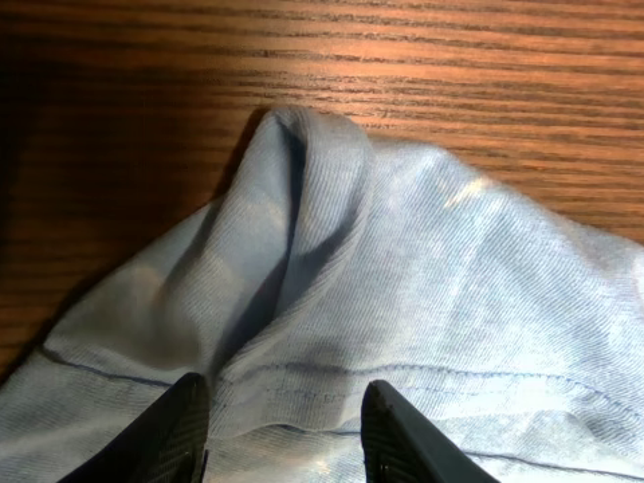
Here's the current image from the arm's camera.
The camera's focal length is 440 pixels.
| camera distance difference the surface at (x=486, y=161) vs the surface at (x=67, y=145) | 2.0 cm |
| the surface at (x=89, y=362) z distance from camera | 9.9 cm |
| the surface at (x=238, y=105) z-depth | 9.4 cm |
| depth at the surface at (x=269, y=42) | 9.2 cm |
